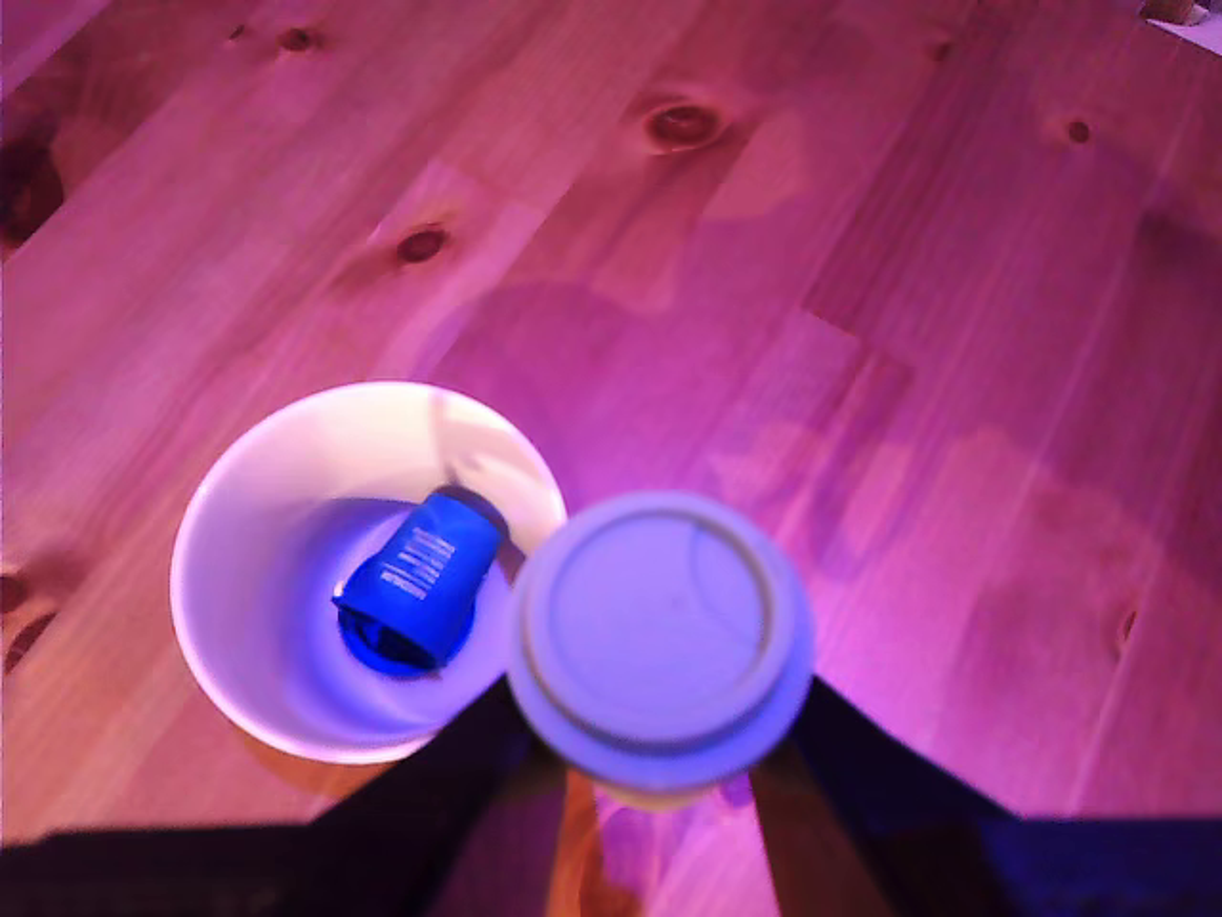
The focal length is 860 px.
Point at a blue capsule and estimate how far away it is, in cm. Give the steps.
Position in the image: (421, 577)
Edge pixels: (360, 660), (499, 516)
Size in the image = √((499 - 360)² + (660 - 516)²) = 200 px
Real size ≈ 5.4 cm
Depth = focal length × real size / size in the image = 860 × 5.4 / 200 = 23.2 cm
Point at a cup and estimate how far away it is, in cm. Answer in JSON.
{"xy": [249, 497], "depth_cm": 19.4}
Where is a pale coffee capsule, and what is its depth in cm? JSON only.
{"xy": [659, 640], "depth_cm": 8.7}
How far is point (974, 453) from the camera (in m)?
0.29
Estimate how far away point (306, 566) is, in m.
0.23
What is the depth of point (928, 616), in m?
0.27
